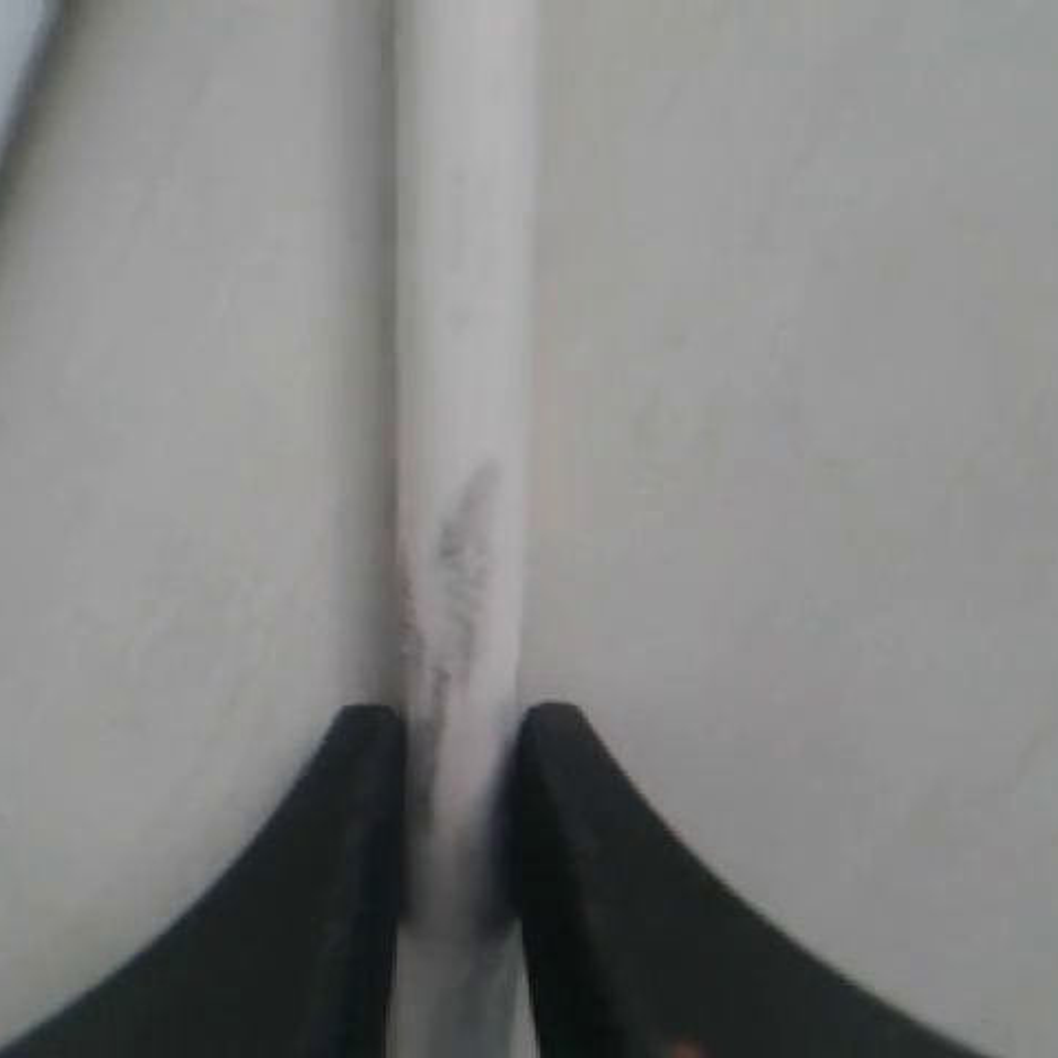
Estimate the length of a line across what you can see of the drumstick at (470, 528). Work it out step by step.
Real size ≈ 1.4 cm
Opposite edges: (398, 528), (526, 529)
Size in the image = √((526 - 398)² + (529 - 528)²) = 128 px
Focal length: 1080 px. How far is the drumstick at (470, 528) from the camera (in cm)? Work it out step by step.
Distance = focal length · real size / size in the image = 1080 · 1.4 / 128 = 11.8 cm
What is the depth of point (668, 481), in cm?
12.2
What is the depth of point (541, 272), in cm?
11.8
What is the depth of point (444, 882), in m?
0.114
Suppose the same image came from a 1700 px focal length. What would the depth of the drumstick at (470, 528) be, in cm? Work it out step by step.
Distance = focal length · real size / size in the image = 1700 · 1.4 / 128 = 18.6 cm
